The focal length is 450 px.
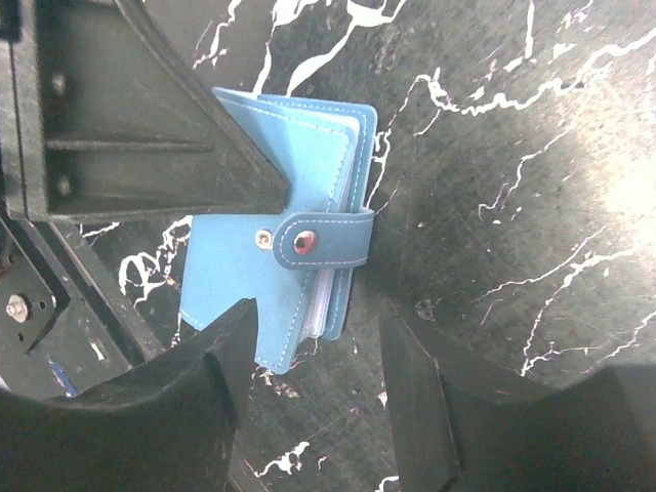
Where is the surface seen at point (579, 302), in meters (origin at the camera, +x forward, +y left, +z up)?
(0.164, -0.093, -0.021)

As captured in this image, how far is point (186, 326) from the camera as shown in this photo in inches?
9.76

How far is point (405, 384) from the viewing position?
0.331 feet

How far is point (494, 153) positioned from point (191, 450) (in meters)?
0.144

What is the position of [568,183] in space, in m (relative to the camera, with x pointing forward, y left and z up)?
(0.159, -0.086, 0.022)

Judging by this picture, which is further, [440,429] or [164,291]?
[164,291]

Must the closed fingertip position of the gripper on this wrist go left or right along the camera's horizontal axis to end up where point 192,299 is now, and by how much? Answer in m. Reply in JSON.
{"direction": "left", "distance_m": 0.053}

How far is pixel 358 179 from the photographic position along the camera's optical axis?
0.184 m

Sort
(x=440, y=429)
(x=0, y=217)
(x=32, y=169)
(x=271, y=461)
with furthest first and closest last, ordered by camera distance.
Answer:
(x=0, y=217) → (x=271, y=461) → (x=32, y=169) → (x=440, y=429)

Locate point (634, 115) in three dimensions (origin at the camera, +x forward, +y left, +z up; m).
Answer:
(0.147, -0.102, 0.043)

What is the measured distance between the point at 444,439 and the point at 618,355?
12.7 cm

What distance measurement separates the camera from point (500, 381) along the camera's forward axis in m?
0.075

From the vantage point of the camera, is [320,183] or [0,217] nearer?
[320,183]

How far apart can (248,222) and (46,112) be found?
8.1cm

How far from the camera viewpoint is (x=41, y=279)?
0.951 ft

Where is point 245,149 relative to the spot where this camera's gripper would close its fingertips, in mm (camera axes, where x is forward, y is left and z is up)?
(3, 19, 52)

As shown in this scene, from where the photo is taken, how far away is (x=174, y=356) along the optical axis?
93 millimetres

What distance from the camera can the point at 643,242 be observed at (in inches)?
6.00

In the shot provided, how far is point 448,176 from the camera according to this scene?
176 mm

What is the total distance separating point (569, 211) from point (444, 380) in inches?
4.47

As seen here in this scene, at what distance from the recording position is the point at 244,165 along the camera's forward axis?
15.5cm

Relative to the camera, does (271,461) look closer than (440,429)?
No

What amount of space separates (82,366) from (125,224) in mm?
116

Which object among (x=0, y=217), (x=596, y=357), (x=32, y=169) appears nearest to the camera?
(x=32, y=169)

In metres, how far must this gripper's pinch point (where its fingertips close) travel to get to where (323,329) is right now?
0.053

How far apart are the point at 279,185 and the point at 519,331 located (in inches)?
4.29

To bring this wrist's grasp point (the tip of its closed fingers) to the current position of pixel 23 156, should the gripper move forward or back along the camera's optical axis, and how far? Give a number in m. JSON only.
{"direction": "back", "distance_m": 0.033}
